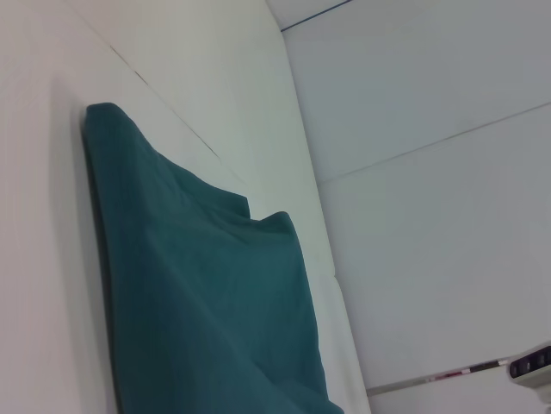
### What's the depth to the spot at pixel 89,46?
34.5 centimeters

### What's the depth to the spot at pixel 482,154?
86.3 centimeters

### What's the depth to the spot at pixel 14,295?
21.9 centimeters

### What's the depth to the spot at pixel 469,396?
76.2 centimeters

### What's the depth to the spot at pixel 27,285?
22.8 centimeters

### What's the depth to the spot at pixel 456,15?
96.4 centimeters

